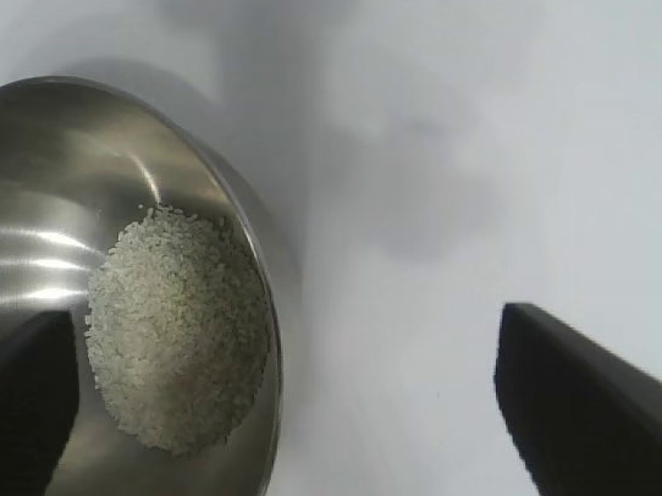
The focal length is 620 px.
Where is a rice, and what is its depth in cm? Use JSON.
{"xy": [174, 334], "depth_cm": 30.5}
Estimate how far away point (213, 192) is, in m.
0.299
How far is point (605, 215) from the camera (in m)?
0.241
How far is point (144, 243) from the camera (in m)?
0.313
